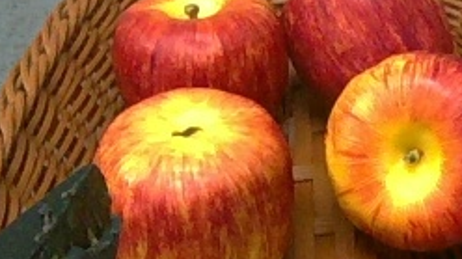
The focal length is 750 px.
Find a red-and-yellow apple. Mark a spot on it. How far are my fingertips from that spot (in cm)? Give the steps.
Where the fingertips would meet: at (405, 177), depth ≈ 10.2 cm
Red-and-yellow apple: at (198, 32), depth ≈ 28.8 cm
Forward = object depth - fingertip depth = 28.8 - 10.2 = 18.6 cm
Right of the fingertips ≈ -6.4 cm
Down from the fingertips ≈ -1.7 cm
Total distance = sqrt(forward^2 + right^2 + down^2) = sqrt(18.6^2 + (-6.4)^2 + (-1.7)^2) = 19.7 cm
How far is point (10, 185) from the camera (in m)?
0.238
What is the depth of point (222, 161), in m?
0.228
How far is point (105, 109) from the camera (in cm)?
31.4
